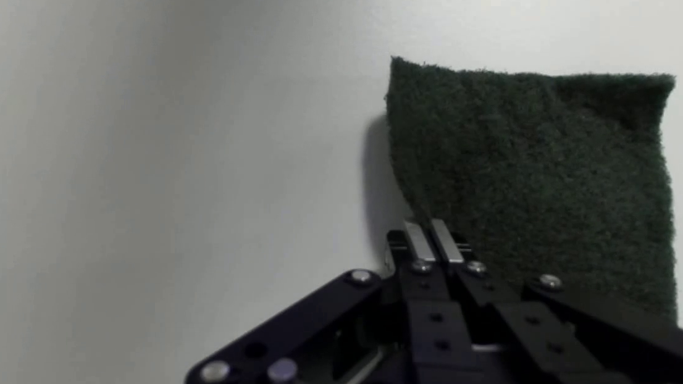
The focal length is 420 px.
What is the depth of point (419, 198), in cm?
17.3
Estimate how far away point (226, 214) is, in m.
0.17
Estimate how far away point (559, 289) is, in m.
0.12
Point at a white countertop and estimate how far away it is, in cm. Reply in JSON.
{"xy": [185, 172], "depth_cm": 17.4}
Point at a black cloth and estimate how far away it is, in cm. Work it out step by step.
Position in the image: (530, 172)
Endpoints: (397, 181), (672, 199)
Apparent size = √((672 - 397)² + (199 - 181)²) = 276 px
Actual size ≈ 11.4 cm
Depth = focal length · actual size / apparent size = 420 · 11.4 / 276 = 17.3 cm
